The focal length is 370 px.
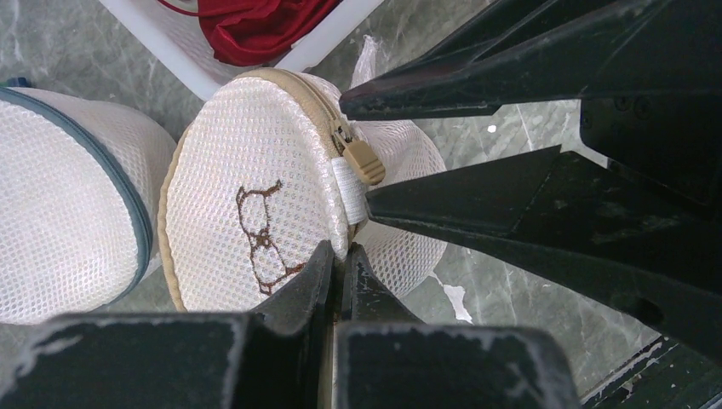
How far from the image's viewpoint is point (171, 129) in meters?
0.33

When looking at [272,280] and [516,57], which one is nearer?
[516,57]

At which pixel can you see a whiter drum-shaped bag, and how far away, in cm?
(60, 204), 22.7 cm

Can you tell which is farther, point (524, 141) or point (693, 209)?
point (524, 141)

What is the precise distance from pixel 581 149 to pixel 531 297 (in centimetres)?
13.3

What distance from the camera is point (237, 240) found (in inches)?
7.42

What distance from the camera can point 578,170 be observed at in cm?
11.1

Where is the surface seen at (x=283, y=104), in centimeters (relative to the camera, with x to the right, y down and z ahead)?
(-3.1, -4.1, 14.6)

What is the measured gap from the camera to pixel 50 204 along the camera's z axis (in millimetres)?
227

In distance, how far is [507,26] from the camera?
104 mm

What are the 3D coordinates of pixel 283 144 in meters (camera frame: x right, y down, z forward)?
(-0.032, -0.027, 0.157)

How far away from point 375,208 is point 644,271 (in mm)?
72

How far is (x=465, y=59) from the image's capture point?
0.09m

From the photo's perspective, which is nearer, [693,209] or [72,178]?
[693,209]

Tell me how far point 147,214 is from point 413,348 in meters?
0.24

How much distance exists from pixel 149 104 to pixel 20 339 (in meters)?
0.24

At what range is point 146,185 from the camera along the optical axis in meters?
0.23

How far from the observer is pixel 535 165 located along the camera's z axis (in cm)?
11.9
